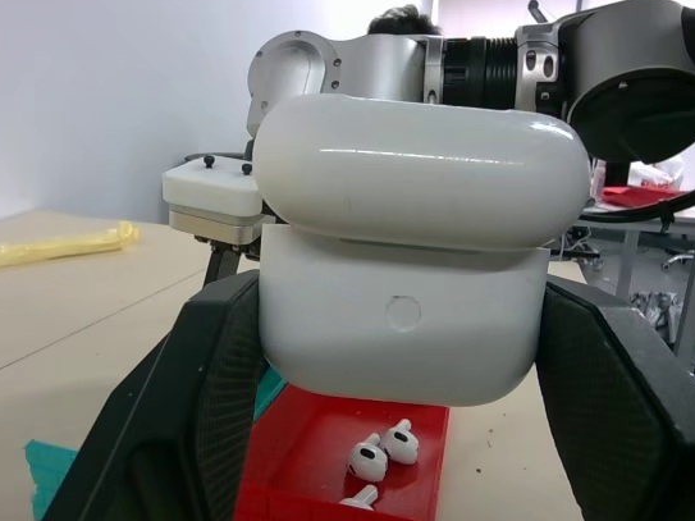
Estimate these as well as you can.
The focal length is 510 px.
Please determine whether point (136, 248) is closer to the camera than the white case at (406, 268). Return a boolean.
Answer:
false
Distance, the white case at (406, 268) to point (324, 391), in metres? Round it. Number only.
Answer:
0.03
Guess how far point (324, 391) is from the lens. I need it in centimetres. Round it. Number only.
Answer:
9
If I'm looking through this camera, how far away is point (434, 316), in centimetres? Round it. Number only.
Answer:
8
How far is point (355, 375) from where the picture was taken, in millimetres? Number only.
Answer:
89
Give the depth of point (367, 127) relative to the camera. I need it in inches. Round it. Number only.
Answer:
3
